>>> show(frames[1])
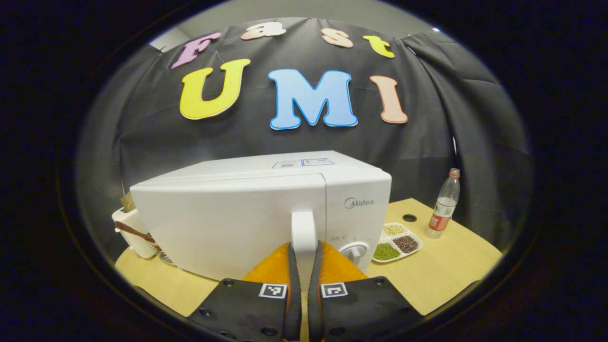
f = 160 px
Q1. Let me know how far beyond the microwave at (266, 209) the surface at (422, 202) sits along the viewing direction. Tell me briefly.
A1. Looks like 50.7 cm.

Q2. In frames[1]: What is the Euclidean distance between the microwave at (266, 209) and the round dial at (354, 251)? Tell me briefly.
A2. Roughly 13.0 cm.

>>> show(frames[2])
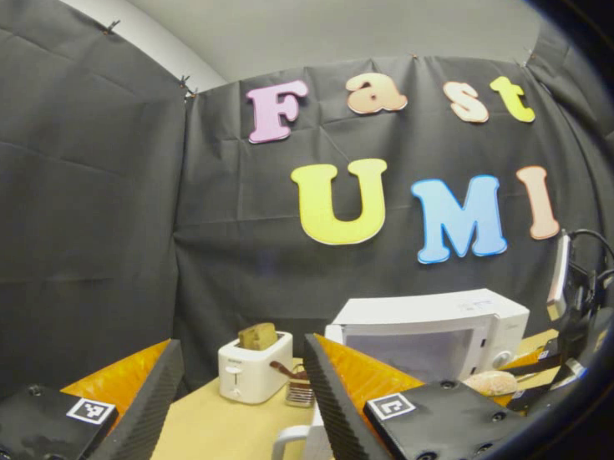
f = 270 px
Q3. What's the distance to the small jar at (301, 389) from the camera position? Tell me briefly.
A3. It's roughly 53.0 cm from the lens.

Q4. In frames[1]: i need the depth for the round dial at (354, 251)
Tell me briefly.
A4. I'd estimate 16.8 cm.

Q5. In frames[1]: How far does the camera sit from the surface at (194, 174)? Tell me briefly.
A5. Looks like 19.7 cm.

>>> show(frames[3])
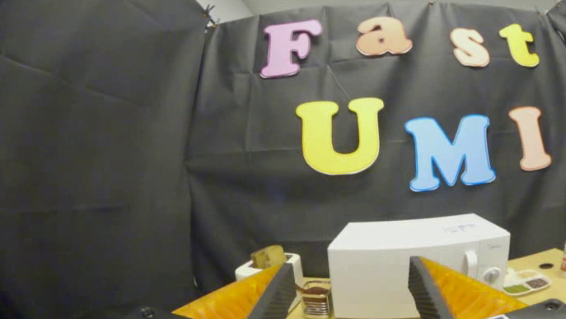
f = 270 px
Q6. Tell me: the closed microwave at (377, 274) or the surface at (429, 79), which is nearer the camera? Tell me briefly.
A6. The closed microwave at (377, 274) sits closer.

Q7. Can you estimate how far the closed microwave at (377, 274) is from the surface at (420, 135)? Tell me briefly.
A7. Best guess: 65.3 cm.

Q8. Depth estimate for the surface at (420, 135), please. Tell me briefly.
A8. The surface at (420, 135) sits about 92.1 cm away.

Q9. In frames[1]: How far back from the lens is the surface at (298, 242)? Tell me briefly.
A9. 12.4 cm, roughly.

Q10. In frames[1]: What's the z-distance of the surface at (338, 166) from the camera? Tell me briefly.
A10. About 20.3 cm.

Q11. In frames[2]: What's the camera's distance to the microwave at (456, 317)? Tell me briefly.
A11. Approximately 45.8 cm.

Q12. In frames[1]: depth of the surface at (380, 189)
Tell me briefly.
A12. Roughly 15.5 cm.

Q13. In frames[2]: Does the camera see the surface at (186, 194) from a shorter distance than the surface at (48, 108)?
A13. no

